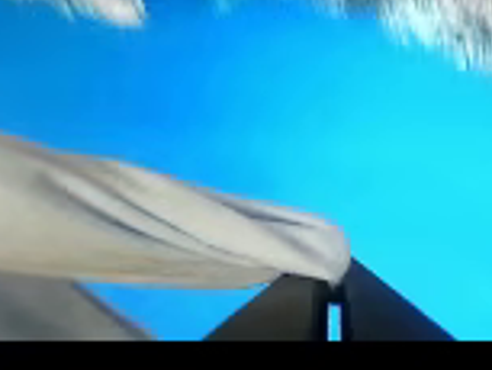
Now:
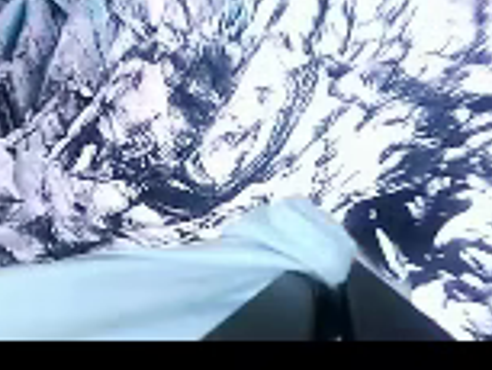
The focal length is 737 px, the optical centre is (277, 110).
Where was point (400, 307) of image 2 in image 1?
on the gripper
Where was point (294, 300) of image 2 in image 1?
on the gripper
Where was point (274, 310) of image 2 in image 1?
on the gripper
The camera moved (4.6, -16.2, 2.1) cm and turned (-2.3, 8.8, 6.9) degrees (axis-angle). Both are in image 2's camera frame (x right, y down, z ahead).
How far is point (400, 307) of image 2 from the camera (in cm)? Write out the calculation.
Same point in image 1: it moves with the camera, so can't triangulate
Depth ≈ 13.1 cm
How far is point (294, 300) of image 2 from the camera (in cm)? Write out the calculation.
Same point in image 1: it moves with the camera, so can't triangulate
Depth ≈ 13.2 cm
